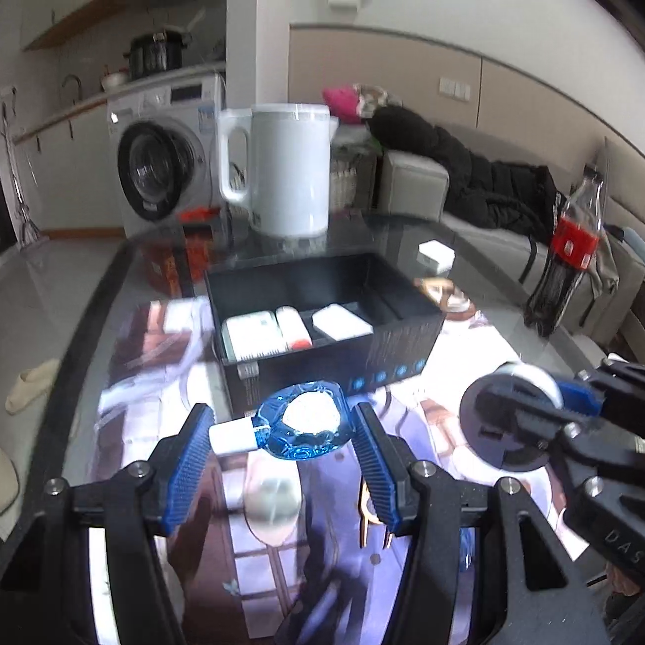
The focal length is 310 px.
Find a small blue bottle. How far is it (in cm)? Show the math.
Position in the image: (305, 420)
Edges: (210, 441), (349, 412)
Size in pixels = √((349 - 210)² + (441 - 412)²) = 142 px
Real size ≈ 5.5 cm
Distance from the camera = focal length · real size / size in pixels = 310 · 5.5 / 142 = 12.0 cm
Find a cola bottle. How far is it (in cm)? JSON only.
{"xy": [542, 303], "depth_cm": 29.7}
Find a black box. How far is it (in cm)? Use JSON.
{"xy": [363, 283], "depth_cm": 32.6}
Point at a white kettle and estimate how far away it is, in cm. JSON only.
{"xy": [289, 137], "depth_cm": 40.1}
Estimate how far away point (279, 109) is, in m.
0.376
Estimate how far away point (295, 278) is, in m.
0.294
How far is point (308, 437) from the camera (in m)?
0.108
